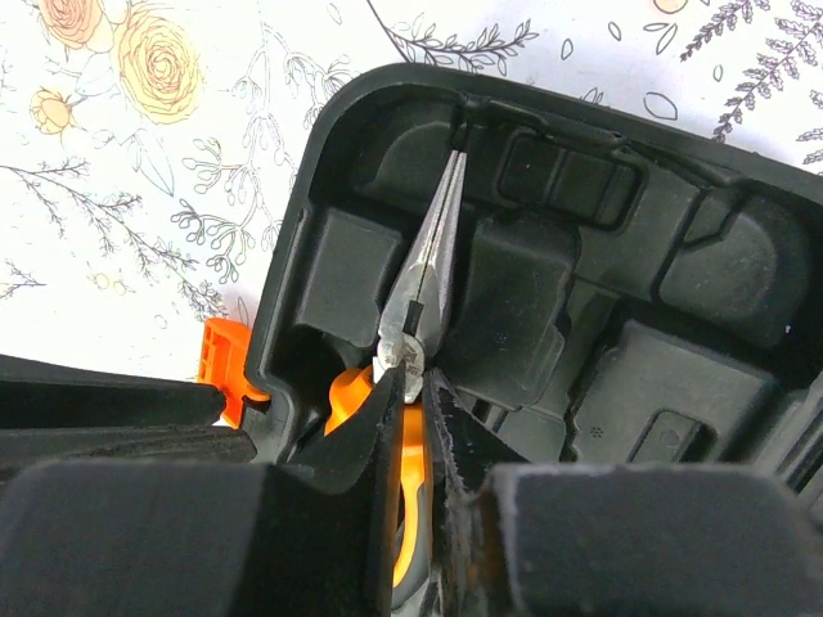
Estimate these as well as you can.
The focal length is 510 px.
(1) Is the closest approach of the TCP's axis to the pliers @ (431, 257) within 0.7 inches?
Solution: no
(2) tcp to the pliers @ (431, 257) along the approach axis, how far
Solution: approx. 0.015 meters
